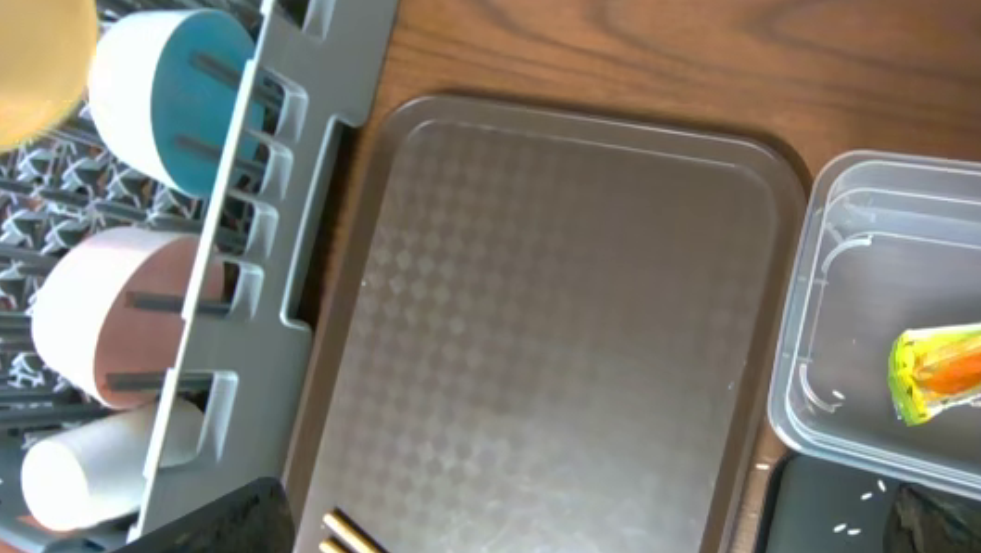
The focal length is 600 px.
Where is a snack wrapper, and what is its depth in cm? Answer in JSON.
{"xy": [959, 362], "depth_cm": 30.5}
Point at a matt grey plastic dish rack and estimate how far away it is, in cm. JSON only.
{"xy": [319, 54], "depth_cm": 39.6}
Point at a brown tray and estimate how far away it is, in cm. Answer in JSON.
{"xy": [538, 383], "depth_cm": 39.3}
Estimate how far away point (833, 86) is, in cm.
36.3
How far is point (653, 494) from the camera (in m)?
0.367
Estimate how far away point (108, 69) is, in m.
0.342
